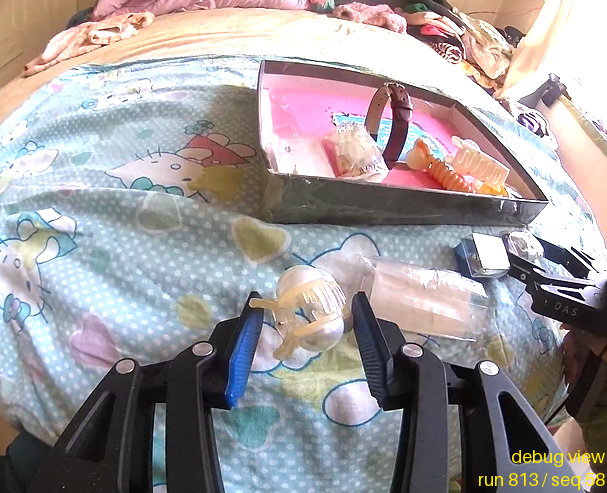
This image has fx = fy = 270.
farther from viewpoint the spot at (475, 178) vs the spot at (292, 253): the spot at (475, 178)
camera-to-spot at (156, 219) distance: 0.142 metres
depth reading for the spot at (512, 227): 0.223 metres
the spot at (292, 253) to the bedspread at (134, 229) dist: 0.099 metres
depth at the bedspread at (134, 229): 0.139 metres
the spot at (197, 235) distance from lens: 0.144 metres
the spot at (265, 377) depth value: 0.118 metres
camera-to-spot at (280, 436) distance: 0.106 metres
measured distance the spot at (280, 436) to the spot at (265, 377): 0.032 metres
